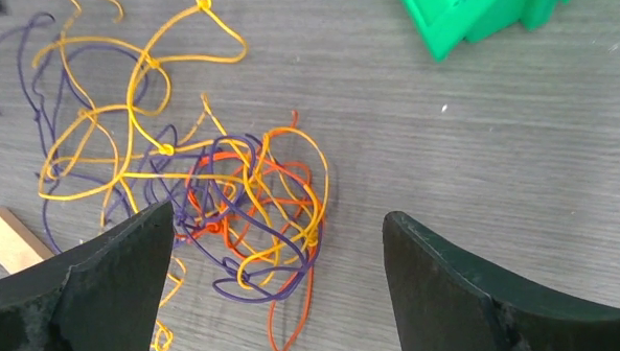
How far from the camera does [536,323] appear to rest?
63mm

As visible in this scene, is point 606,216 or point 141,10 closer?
point 606,216

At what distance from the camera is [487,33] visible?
0.810 ft

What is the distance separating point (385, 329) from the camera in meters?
0.241

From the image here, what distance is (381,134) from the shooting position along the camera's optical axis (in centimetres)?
25.9

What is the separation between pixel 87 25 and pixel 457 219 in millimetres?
298

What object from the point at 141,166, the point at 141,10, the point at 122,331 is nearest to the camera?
the point at 122,331

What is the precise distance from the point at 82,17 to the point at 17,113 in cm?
9.1

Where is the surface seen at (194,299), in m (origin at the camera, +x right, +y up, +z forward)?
(-0.070, -0.075, 0.273)

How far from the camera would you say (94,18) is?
333 mm

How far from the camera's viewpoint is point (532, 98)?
0.241 metres

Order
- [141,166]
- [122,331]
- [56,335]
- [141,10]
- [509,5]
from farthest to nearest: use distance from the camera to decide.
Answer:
[141,10]
[141,166]
[509,5]
[122,331]
[56,335]

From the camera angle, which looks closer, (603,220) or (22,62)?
(603,220)

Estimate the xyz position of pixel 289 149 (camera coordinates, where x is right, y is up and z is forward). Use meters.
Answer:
(-0.013, 0.015, 0.273)

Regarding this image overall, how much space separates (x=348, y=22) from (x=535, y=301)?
0.231 meters

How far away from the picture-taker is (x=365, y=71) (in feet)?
0.878

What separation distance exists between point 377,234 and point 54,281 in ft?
0.621

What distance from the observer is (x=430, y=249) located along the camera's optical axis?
10.8 cm

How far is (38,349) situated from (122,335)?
3.8cm

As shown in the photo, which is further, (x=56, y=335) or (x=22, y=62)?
(x=22, y=62)

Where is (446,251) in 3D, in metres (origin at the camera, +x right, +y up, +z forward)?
(0.032, -0.018, 0.107)

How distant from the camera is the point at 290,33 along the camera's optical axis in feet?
0.936

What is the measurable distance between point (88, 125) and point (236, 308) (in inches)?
6.76
